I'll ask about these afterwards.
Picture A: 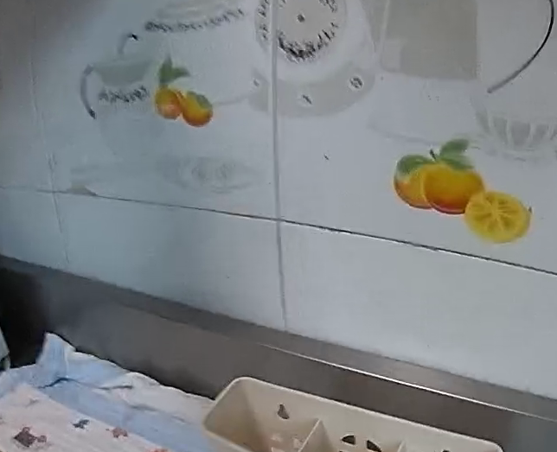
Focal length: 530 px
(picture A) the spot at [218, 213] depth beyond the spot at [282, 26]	3.8 inches
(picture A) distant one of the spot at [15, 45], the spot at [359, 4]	the spot at [15, 45]
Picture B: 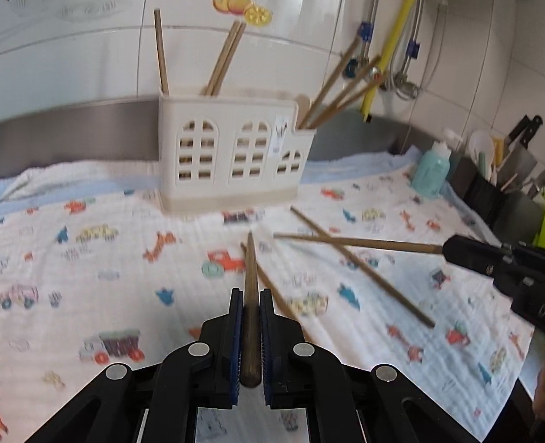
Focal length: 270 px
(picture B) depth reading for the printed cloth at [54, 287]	7.2 inches
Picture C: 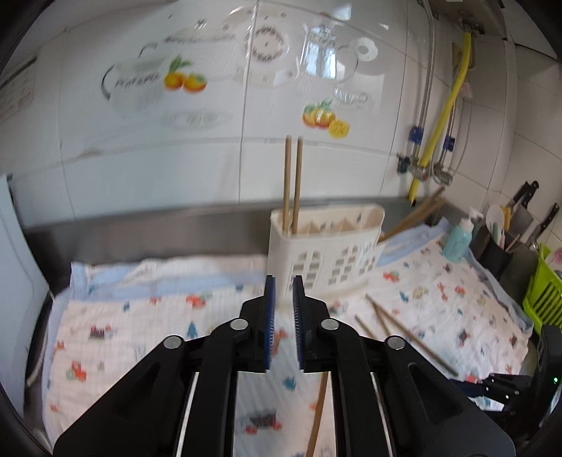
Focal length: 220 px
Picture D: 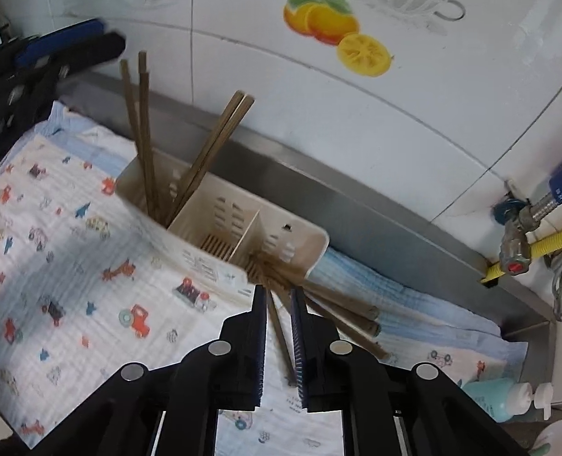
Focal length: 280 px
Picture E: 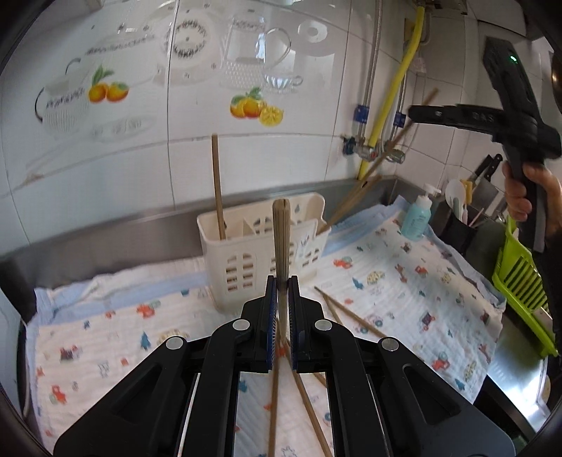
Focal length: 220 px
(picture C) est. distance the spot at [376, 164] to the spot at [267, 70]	11.9 inches
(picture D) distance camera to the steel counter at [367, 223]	12.6 inches
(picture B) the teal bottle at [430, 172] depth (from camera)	19.7 inches
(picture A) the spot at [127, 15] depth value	17.8 inches
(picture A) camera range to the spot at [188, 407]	20.6 inches
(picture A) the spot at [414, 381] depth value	15.9 inches
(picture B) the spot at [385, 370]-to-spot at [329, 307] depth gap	6.9 inches
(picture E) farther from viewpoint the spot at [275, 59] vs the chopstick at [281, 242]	the spot at [275, 59]
